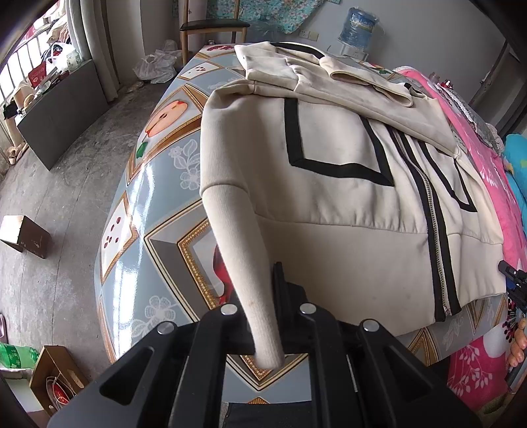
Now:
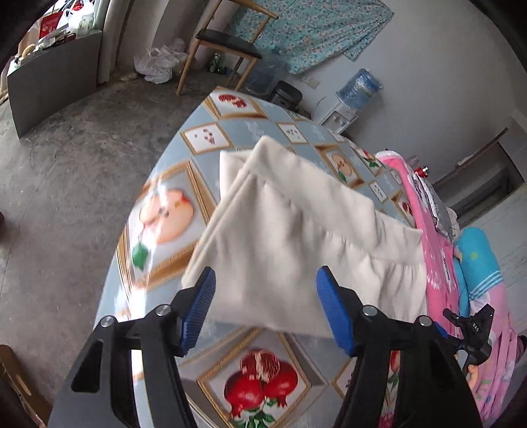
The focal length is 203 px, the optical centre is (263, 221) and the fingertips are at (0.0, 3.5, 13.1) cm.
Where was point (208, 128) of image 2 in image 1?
[199, 66]
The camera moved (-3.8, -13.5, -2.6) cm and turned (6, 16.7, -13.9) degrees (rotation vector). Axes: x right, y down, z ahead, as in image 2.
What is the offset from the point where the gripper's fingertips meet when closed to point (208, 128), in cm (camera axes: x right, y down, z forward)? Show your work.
Match in image 1: (199, 66)
Lens distortion: too large to triangulate
Depth ≈ 29.5 cm
Right of the camera ≈ -8.9 cm
Down from the camera ≈ -15.0 cm
From the fingertips = (right, down, depth) - fingertips = (-8.9, -15.0, 29.5) - (0.0, 3.5, 13.1) = (-8.9, -18.5, 16.4) cm
Would closing now pinch that exact spot? no
